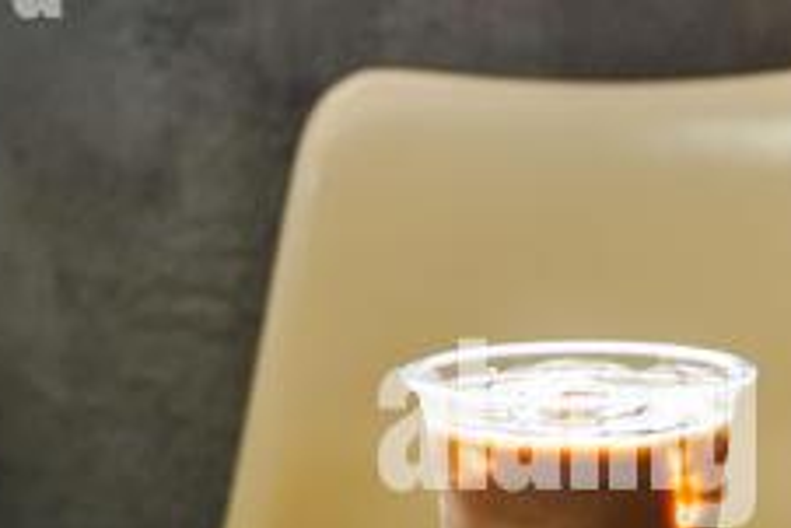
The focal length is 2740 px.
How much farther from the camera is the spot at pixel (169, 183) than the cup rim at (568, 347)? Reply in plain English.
It's 0.56 metres farther away.

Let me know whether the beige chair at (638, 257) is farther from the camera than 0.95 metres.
yes

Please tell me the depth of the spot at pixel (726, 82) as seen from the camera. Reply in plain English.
It's roughly 1.33 metres from the lens.

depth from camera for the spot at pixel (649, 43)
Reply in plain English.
1.37 metres, roughly.

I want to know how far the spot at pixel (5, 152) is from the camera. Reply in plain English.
1.40 metres, roughly.

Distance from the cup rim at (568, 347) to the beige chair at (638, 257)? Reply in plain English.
approx 0.47 metres

